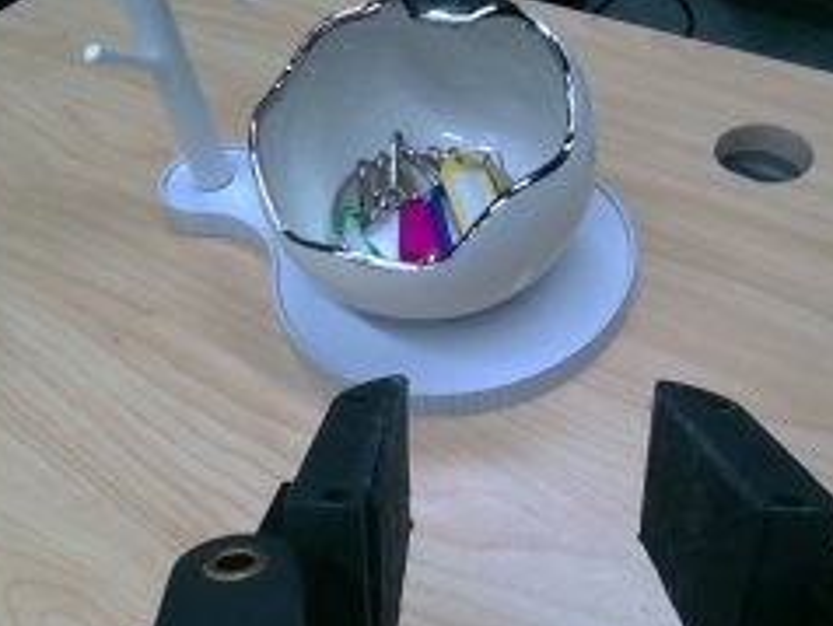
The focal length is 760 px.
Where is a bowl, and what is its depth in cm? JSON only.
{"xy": [425, 110], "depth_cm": 35.4}
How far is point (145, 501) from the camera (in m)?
0.309
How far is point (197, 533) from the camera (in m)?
0.298
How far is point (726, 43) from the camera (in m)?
1.558
